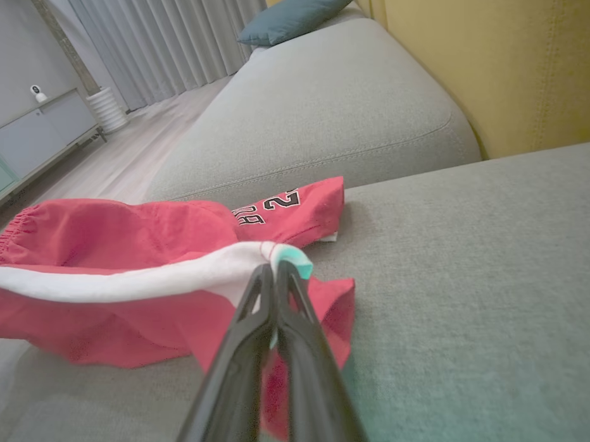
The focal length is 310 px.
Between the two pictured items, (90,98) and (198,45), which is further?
(198,45)

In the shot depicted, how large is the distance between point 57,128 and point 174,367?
293.6 centimetres

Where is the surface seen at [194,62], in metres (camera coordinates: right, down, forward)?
(-1.085, -1.710, 3.426)

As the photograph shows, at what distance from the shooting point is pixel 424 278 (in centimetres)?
18.0

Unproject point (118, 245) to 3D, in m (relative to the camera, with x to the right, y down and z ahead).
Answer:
(-0.142, 0.019, 0.239)

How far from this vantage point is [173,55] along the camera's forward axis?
340.4 cm

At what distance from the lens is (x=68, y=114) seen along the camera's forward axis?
2466 millimetres

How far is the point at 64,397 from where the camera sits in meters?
0.18

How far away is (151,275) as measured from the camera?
133 mm

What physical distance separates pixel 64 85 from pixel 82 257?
141.00 inches

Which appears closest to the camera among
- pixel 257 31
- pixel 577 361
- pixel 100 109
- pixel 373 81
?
pixel 577 361

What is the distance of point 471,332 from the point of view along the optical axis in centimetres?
14.6

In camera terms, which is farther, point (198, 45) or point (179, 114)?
point (198, 45)

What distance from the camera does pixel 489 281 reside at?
16.7 centimetres

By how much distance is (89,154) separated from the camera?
8.683ft

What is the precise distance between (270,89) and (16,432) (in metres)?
0.72

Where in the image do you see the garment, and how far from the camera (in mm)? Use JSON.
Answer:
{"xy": [120, 236], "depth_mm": 241}

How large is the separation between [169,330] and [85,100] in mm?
3301
